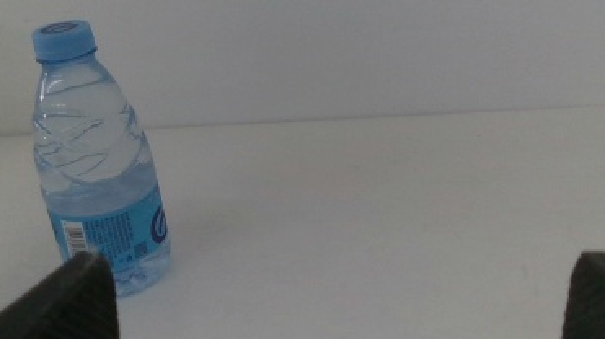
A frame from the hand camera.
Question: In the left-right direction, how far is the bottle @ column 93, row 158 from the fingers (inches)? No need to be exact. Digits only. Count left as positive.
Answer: +5

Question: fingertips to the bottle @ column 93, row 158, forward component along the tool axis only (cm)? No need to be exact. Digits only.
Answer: 27

